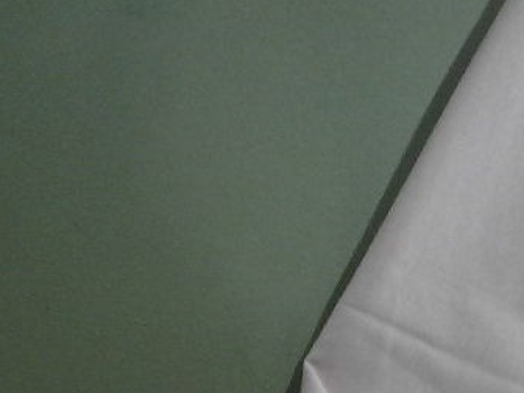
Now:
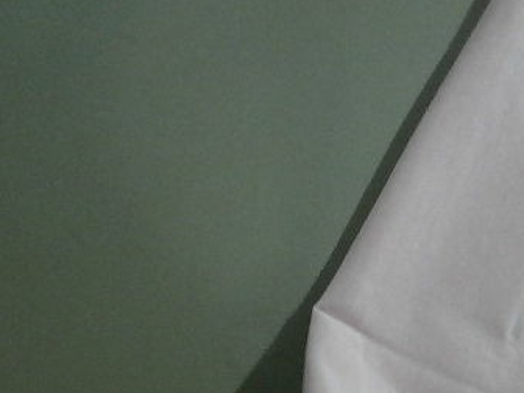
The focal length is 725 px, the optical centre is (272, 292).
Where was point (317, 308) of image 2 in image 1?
[340, 302]
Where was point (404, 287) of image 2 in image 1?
[440, 275]
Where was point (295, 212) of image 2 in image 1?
[317, 193]
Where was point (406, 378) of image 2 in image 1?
[443, 375]
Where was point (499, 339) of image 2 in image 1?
out of view
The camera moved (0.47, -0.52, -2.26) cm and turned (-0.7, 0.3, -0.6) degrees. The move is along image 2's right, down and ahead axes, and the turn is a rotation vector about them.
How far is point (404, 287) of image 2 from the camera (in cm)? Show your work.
In image 1: (440, 275)
Lens distortion: small
With the camera's turn undone = (440, 275) rotated by (0.7, -0.3, 0.6) degrees = (436, 268)
Parallax in x = 436 − 404 = 32 px
Pixels from centre = 436 − 272 = 164 px
Depth = (focal length × move right − pixels from centre × move ahead) ÷ parallax = (725 × 0.47 − 164 × (-2.26)) ÷ 32 = (340.75 − (-370.64)) ÷ 32 = 711.39 ÷ 32 = 22.2 cm
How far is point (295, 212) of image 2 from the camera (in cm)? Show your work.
In image 1: (317, 193)
Lens distortion: small
With the camera's turn undone = (317, 193) rotated by (0.7, -0.3, 0.6) degrees = (314, 184)
Parallax in y = 184 − 212 = -28 px
Pixels from centre = 184 − 292 = -108 px
Depth = (focal length × move down − pixels from centre × move ahead) ÷ parallax = (725 × (-0.52) − (-108) × (-2.26)) ÷ (-28) = (-377 − 244.08) ÷ (-28) = -621.08 ÷ (-28) = 22.2 cm
